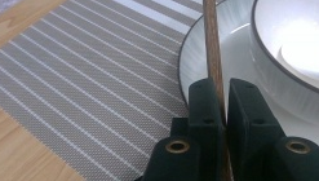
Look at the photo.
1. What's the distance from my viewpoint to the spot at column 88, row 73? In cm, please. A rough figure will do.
26 cm.
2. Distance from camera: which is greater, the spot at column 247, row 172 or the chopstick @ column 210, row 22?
The chopstick @ column 210, row 22.
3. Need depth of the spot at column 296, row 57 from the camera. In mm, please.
194 mm.
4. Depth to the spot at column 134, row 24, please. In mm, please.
286 mm.
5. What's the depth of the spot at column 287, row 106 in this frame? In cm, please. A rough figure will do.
16 cm.
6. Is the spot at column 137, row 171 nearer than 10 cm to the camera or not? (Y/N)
N.
